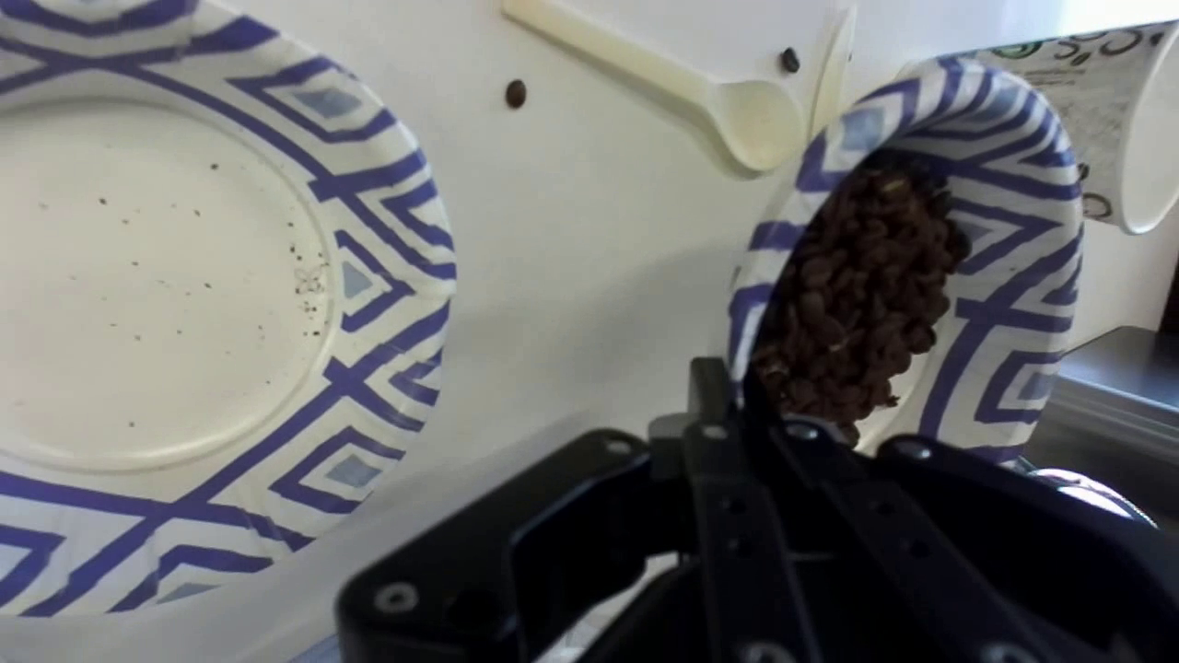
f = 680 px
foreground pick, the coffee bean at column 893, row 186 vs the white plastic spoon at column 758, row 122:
coffee bean
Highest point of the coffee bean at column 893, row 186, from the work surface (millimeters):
110
